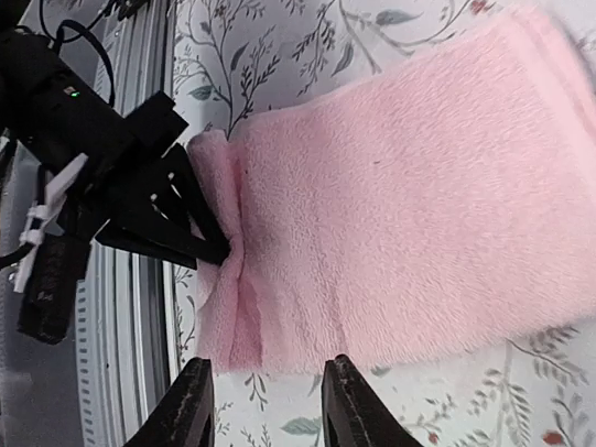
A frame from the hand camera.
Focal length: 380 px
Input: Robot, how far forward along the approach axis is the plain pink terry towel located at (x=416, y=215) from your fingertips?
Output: 8.9 cm.
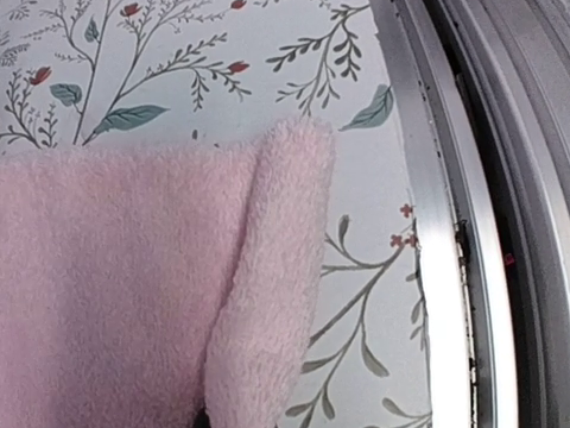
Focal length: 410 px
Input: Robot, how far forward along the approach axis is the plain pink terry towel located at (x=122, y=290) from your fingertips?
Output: 3.0 cm.
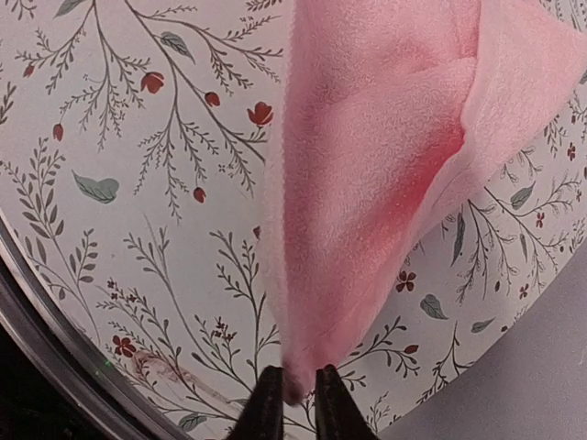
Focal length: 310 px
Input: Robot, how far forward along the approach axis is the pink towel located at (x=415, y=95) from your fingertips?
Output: 9.6 cm.
